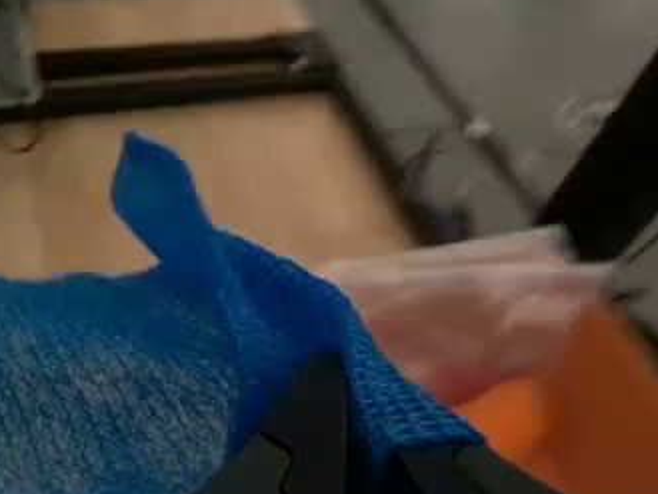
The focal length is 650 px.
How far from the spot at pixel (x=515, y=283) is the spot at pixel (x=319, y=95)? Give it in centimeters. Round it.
36 cm
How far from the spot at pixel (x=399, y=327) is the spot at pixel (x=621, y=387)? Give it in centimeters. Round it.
14 cm
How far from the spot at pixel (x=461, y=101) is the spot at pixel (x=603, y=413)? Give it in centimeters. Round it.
189 cm
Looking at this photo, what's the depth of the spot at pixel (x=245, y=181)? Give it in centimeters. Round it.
57 cm
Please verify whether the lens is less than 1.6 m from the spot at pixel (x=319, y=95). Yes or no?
yes
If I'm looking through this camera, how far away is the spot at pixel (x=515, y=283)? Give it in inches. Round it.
15 in
